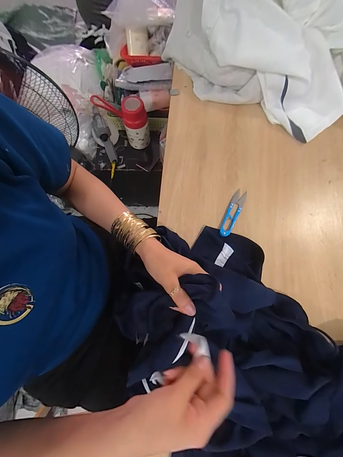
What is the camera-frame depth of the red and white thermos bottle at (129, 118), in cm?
80.4
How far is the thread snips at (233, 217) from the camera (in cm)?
43.3
